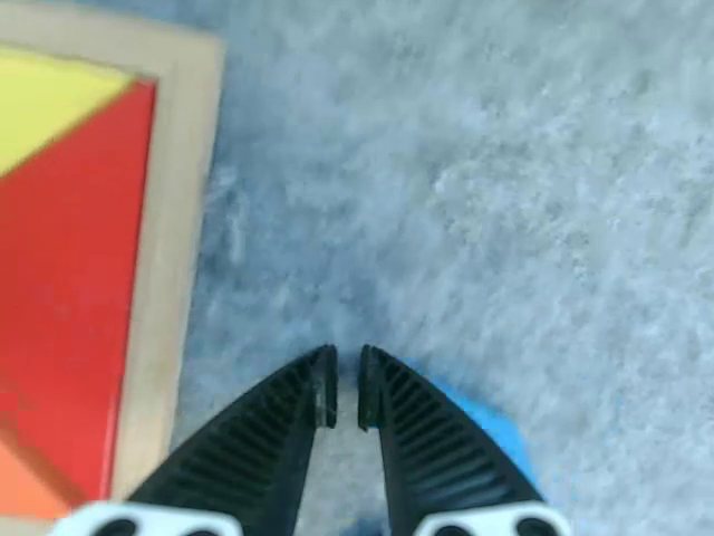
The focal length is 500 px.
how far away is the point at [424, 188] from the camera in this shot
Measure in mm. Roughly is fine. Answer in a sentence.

That's 111 millimetres.

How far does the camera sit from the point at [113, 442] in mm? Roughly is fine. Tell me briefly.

Maybe 109 millimetres.

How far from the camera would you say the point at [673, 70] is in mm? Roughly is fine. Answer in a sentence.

The point at [673, 70] sits about 108 millimetres away.

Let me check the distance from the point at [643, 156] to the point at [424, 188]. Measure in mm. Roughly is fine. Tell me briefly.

roughly 49 millimetres

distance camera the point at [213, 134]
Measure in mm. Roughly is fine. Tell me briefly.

Around 104 millimetres.

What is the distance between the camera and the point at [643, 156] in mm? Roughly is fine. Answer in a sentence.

It's roughly 112 millimetres from the lens.

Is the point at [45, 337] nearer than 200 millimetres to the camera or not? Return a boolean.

True

